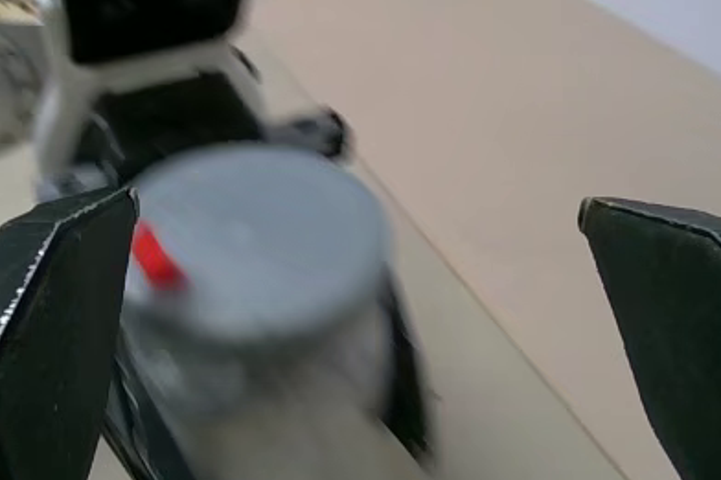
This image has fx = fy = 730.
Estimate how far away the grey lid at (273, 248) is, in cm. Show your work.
Actual size ≈ 3.8 cm
Opposite edges: (155, 236), (385, 261)
Size in pixels = √((385 − 155)² + (261 − 236)²) = 231 px
Distance = focal length × actual size ÷ size in pixels = 730 × 3.8 ÷ 231 = 12.0 cm
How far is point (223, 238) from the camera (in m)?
0.119
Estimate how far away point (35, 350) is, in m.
0.066
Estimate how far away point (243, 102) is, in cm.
17.9
